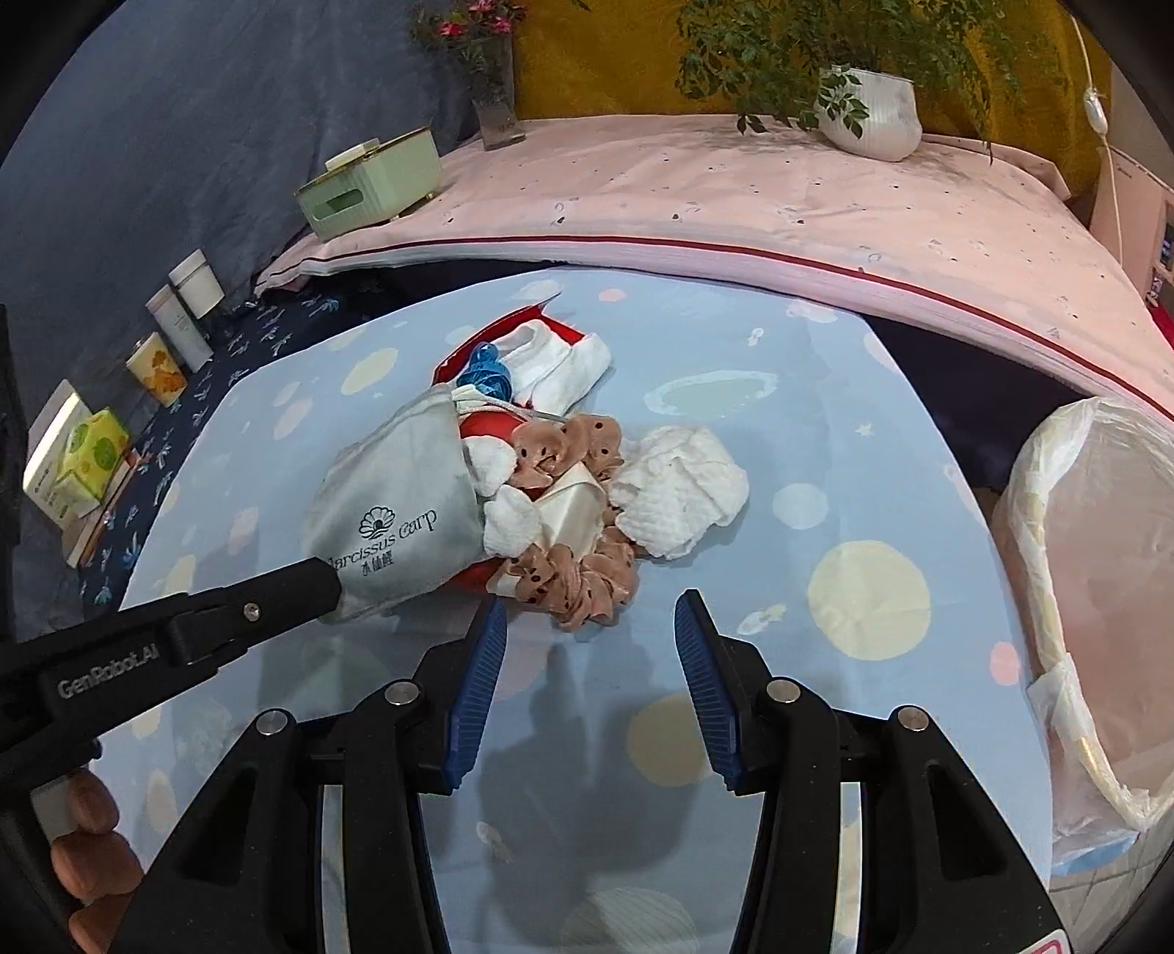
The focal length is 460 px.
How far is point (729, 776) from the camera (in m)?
0.066
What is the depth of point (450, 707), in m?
0.076
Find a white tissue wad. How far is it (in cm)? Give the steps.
Pixel: (679, 485)
Edges: (622, 531), (724, 447)
Size in pixels = √((724 − 622)² + (531 − 447)²) = 132 px
Physical size ≈ 5.2 cm
Depth = focal length × physical size ÷ size in pixels = 460 × 5.2 ÷ 132 = 18.1 cm
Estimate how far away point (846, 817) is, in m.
0.106
